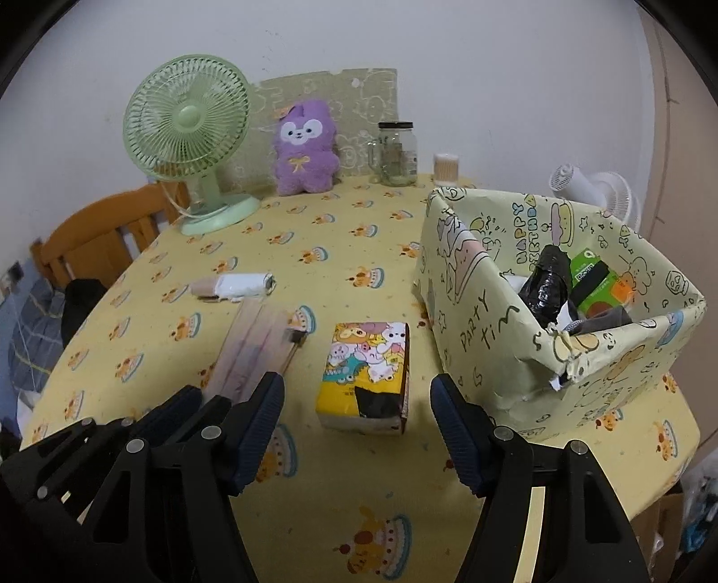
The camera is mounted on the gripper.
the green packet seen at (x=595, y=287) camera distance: 16.9cm.
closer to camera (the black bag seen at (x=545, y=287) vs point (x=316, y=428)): The black bag seen at (x=545, y=287).
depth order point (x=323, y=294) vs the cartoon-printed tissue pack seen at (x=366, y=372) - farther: Point (x=323, y=294).
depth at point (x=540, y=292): 12.8cm.
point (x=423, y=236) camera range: 19.9cm.
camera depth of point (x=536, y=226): 19.1cm.
